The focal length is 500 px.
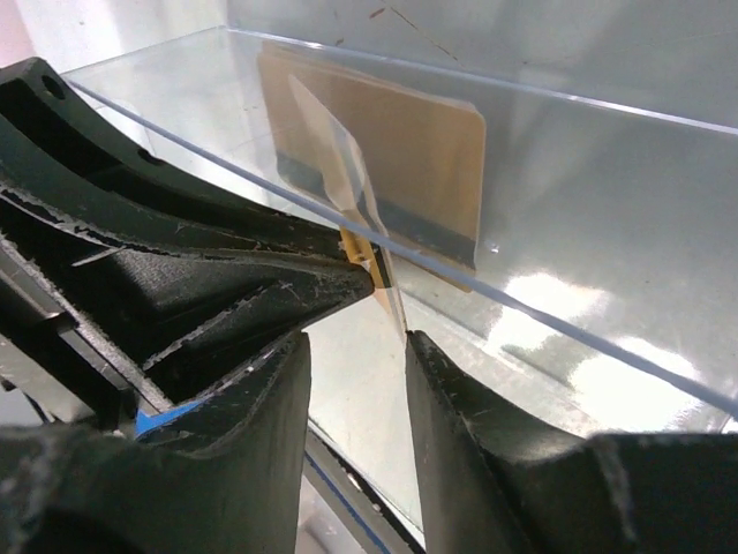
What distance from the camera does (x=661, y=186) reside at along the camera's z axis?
0.100 metres

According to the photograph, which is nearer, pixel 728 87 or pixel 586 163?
pixel 728 87

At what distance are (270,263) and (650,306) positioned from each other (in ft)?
0.337

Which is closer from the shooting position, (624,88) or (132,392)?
(624,88)

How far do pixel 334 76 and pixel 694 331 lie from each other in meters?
0.120

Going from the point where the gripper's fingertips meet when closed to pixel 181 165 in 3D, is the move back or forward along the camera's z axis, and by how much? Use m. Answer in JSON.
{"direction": "forward", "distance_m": 0.147}

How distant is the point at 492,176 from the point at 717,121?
0.169ft

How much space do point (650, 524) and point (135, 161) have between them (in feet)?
0.532

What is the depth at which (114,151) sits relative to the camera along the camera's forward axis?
0.149 m

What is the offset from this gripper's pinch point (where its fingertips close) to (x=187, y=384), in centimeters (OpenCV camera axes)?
(-5.6, 1.7, 1.0)

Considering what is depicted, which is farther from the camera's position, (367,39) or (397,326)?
(397,326)

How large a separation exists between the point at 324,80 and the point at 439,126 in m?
0.047

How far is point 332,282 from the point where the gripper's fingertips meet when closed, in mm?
24

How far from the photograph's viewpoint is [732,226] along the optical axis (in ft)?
0.311

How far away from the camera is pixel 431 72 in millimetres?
127

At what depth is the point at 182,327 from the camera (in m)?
0.154

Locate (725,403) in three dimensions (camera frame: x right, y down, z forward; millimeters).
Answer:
(83, 29, 115)

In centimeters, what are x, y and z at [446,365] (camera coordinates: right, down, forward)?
(1.7, 2.0, 11.1)

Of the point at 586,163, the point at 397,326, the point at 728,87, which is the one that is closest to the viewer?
the point at 728,87

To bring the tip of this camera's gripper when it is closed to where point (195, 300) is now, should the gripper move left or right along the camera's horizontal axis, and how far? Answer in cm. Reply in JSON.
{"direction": "left", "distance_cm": 5.0}

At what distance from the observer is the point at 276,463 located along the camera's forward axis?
74mm

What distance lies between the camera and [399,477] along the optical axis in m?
0.304

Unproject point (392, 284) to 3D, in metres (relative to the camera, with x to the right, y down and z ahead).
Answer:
(0.009, 0.003, 0.183)

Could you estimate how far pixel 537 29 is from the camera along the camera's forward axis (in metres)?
0.102

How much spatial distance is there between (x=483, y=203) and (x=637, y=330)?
0.164 ft

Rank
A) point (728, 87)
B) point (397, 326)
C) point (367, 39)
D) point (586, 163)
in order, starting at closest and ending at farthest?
point (728, 87) → point (586, 163) → point (367, 39) → point (397, 326)

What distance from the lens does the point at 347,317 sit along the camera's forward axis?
23.9cm
